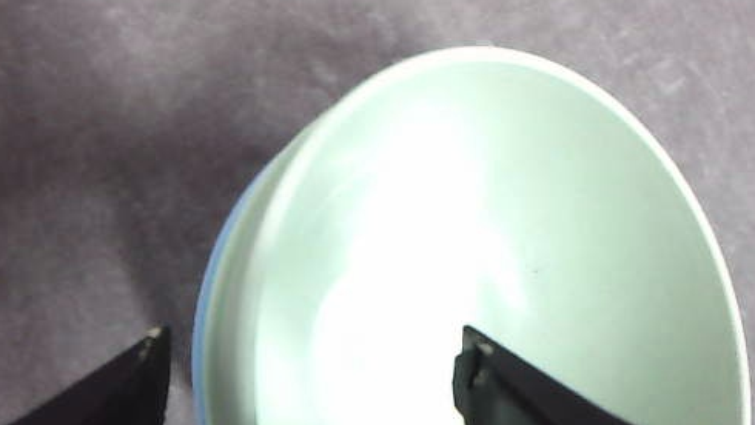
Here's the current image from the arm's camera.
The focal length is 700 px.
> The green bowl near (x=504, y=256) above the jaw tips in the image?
Yes
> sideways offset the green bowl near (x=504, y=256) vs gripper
Right by 6 cm
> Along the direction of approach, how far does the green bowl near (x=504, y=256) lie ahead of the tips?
9 cm
